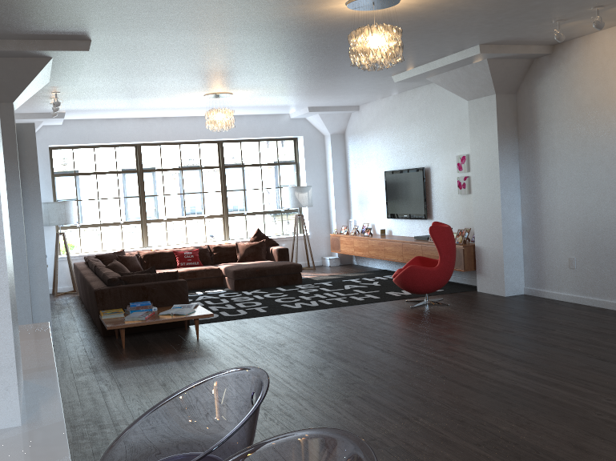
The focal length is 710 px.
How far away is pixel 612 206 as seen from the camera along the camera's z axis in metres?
7.67

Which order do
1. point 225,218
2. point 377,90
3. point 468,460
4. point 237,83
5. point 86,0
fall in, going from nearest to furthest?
point 468,460 → point 86,0 → point 237,83 → point 377,90 → point 225,218

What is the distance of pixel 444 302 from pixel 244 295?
310 cm

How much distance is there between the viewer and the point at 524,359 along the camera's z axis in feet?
19.3

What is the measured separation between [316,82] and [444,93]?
1.96 meters

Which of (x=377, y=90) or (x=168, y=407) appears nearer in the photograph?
(x=168, y=407)

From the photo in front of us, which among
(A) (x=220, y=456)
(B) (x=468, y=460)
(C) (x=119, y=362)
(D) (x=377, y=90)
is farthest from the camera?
(D) (x=377, y=90)

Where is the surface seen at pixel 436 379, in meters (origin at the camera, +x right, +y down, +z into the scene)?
(0.98, 1.14, 5.44)

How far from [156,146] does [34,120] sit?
2461mm

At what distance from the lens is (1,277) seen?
2.08 metres

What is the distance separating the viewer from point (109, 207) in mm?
12868

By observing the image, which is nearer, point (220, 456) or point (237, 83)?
point (220, 456)

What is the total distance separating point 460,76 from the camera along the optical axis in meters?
9.05

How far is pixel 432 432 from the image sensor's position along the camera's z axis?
4303mm

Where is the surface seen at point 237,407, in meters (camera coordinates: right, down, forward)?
(-0.20, 0.51, 2.05)

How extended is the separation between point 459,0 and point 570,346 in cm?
311

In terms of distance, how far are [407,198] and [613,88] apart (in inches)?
176

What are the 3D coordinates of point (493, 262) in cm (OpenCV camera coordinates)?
(238, 42, 921)

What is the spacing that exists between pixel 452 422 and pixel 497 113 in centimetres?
538

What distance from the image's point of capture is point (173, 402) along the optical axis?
213 centimetres

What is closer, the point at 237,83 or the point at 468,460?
the point at 468,460

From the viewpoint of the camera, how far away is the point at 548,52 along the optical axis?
8299 mm

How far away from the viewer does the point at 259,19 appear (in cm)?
608
